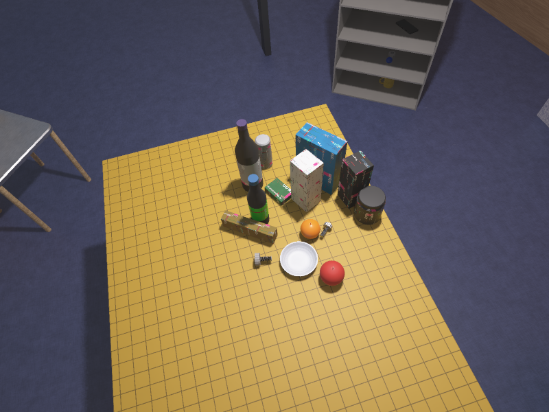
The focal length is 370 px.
From where this photo was taken, how far away is the bottle seen at (247, 156)? I need it in centimetres. Format: JSON
=> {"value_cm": 115.6}
Camera distance of the point at (432, 327)? I need it in centimetres. Format: JSON
=> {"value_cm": 103.1}
From the camera, how far is the point at (164, 166)? I need it in centimetres. Format: JSON
=> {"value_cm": 140.6}
I'd like the distance from the camera to the box seen at (324, 152). I need it in centimetres. Format: JSON
=> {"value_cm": 113.5}
